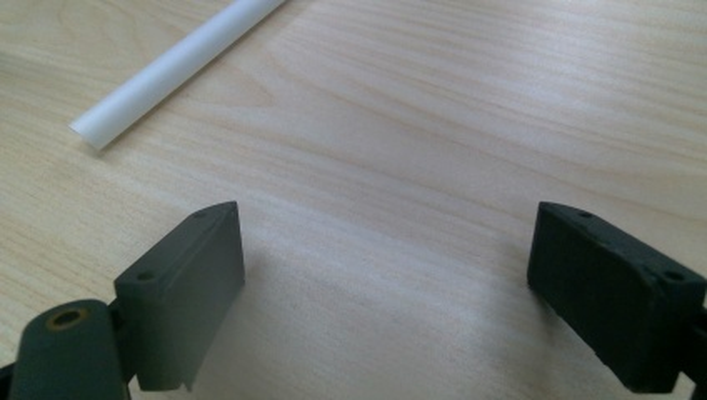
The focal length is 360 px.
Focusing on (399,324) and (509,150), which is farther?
(509,150)

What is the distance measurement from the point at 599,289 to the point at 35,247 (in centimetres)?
15.0

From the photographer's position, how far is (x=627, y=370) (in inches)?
2.51

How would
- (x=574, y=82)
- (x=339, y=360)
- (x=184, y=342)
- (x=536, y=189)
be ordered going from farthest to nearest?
1. (x=574, y=82)
2. (x=536, y=189)
3. (x=339, y=360)
4. (x=184, y=342)

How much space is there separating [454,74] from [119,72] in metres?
0.135

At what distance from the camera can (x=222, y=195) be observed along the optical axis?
0.118 metres

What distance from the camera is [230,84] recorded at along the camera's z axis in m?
0.142

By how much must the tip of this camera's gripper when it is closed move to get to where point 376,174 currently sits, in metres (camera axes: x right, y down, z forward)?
(-0.001, -0.015, 0.009)

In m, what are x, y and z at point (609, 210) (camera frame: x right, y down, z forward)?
(0.082, 0.004, 0.115)

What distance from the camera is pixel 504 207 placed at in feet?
0.379

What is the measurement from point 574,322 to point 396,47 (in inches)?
4.72

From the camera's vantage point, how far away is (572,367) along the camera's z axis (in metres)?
0.094

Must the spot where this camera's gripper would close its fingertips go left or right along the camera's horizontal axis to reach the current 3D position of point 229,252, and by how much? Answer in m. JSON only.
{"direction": "left", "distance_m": 0.037}

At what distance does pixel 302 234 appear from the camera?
0.112 m

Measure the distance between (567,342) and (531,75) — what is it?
100mm

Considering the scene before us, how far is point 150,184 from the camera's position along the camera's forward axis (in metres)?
0.121

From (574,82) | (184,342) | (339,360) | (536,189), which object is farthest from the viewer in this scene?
(574,82)

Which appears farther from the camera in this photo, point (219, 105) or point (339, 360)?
point (219, 105)

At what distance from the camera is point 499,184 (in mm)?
120

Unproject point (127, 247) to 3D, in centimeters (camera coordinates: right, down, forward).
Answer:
(-6.9, 1.5, 11.0)

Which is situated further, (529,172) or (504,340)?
(529,172)

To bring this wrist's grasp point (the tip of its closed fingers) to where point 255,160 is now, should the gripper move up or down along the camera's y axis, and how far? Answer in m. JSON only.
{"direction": "up", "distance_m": 0.020}

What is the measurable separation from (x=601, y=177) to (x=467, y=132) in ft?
0.152

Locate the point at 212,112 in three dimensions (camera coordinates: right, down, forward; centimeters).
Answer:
(-5.2, -3.2, 13.5)

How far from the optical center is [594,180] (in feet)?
0.394

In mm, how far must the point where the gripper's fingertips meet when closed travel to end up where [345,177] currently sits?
20

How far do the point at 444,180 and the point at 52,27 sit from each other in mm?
180
